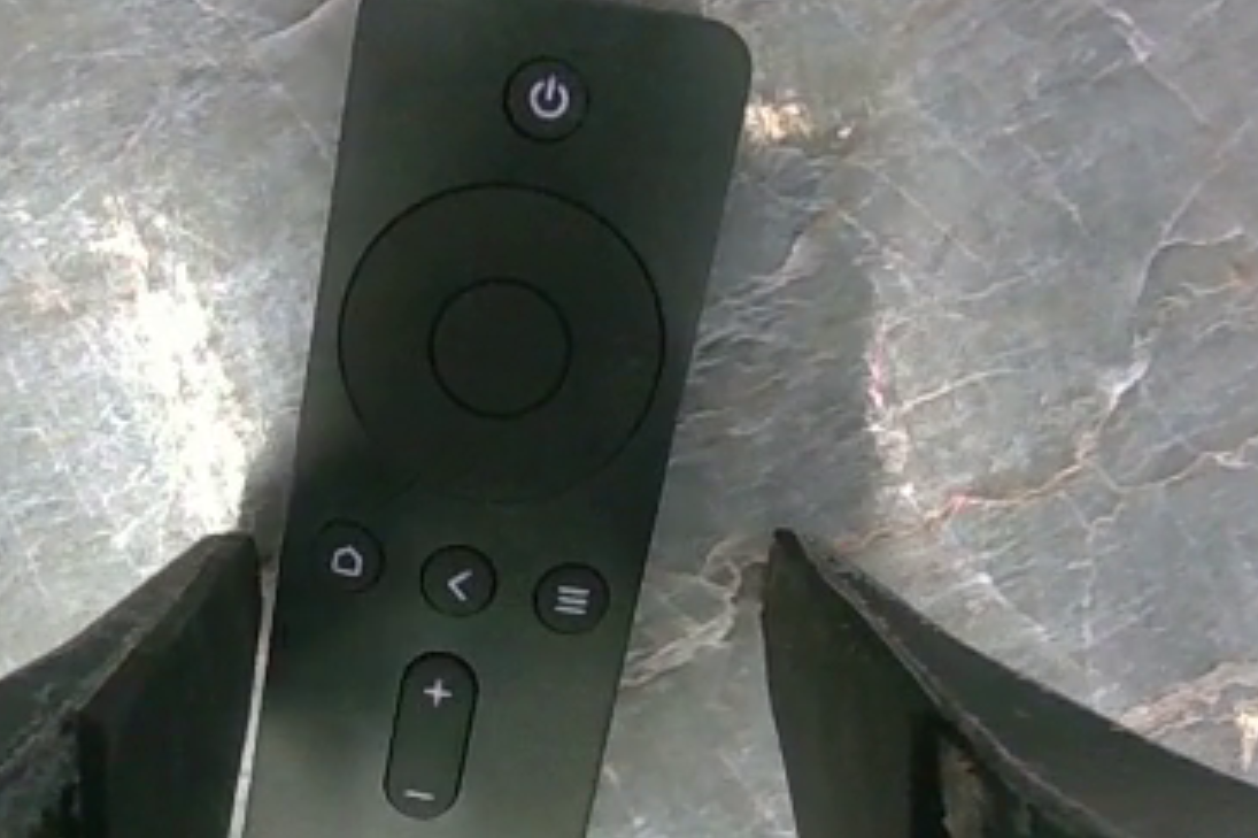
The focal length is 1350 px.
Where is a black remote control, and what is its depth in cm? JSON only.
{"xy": [535, 143], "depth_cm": 12.9}
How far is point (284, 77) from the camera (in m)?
0.14
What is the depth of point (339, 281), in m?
0.13
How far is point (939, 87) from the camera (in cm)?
13.8
